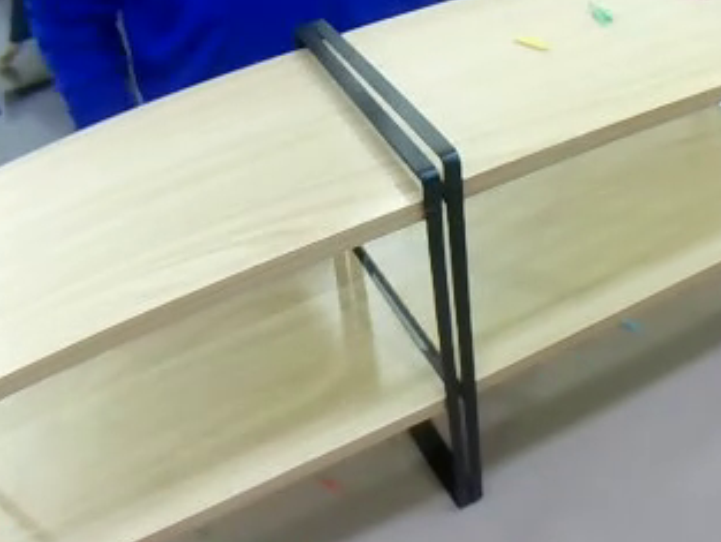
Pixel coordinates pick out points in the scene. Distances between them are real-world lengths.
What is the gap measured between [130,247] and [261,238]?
0.08 metres

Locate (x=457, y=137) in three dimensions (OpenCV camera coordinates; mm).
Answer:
(56, -79, 486)

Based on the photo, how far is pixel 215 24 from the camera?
0.81m

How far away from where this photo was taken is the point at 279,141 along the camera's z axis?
506 mm

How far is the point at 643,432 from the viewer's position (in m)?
0.72

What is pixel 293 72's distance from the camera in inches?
22.12

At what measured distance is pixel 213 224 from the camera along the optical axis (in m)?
0.46

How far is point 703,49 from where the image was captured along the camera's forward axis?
531 mm

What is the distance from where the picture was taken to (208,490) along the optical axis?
0.55m

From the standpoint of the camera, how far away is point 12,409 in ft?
2.07

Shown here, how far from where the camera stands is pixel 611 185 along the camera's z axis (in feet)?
2.35

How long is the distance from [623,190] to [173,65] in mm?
460

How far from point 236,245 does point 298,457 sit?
0.18 m

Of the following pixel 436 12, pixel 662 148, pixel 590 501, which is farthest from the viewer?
pixel 662 148

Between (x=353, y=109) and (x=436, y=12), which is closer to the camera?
(x=353, y=109)

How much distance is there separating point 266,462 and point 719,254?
39.3 cm

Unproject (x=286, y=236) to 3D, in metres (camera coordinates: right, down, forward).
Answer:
(-0.039, -0.019, 0.445)

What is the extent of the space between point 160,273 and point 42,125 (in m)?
2.63

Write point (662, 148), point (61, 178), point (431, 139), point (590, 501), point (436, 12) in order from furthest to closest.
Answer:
point (662, 148)
point (590, 501)
point (436, 12)
point (61, 178)
point (431, 139)

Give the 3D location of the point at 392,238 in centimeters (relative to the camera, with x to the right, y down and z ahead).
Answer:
(2.6, -2.7, 69.9)

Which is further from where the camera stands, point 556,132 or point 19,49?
point 19,49

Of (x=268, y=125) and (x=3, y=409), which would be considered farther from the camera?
(x=3, y=409)

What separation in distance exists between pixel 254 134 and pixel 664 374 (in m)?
0.47
